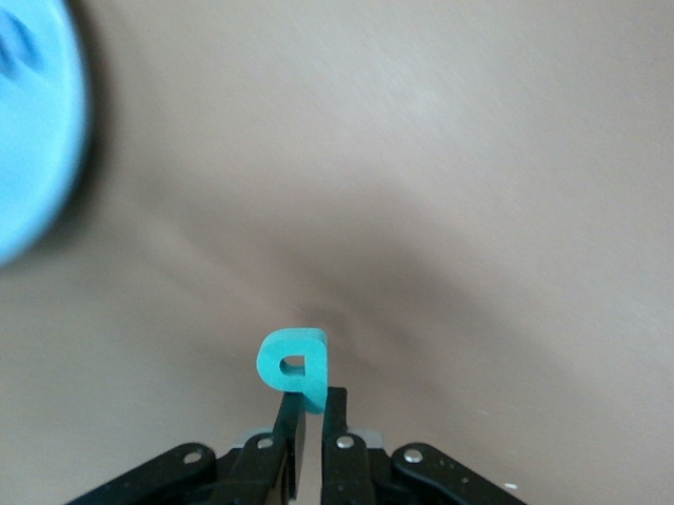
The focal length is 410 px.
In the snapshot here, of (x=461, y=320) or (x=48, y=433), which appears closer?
(x=461, y=320)

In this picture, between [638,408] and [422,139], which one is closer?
[422,139]

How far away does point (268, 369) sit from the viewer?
5.86 inches

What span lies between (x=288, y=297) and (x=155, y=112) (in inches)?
4.59

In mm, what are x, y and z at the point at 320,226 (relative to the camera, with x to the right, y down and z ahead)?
(-10, -16, 212)

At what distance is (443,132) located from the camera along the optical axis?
0.646ft

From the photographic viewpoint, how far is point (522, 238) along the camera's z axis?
20.6 cm

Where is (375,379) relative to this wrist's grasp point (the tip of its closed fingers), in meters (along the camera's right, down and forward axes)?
(0.030, 0.007, 0.065)

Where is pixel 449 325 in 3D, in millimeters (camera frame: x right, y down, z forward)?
(58, 37, 219)

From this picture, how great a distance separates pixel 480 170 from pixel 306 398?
0.439 feet

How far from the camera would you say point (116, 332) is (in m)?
0.24

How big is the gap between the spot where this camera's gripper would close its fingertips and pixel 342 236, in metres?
0.09

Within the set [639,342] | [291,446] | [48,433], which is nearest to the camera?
[291,446]

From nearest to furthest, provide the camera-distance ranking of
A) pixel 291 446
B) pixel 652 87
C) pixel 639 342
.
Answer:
pixel 291 446, pixel 652 87, pixel 639 342

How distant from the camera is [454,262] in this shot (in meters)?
0.21

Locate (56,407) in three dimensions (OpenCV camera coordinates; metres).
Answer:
(-0.176, 0.094, 0.251)

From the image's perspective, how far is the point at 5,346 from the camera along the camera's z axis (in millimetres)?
244

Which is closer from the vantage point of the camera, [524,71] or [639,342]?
[524,71]

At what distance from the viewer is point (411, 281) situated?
0.21 m

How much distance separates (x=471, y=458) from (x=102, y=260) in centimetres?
23.9

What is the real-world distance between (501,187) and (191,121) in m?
0.16

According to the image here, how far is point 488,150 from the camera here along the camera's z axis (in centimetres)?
19.7

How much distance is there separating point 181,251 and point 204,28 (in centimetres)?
11.2

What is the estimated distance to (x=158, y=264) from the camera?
0.734 ft

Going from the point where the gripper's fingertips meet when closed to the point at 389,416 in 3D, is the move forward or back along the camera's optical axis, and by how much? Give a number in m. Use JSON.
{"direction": "forward", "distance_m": 0.070}

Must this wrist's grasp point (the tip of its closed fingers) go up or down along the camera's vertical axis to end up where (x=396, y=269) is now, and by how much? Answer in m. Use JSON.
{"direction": "up", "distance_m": 0.056}

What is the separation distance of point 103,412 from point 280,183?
0.595ft
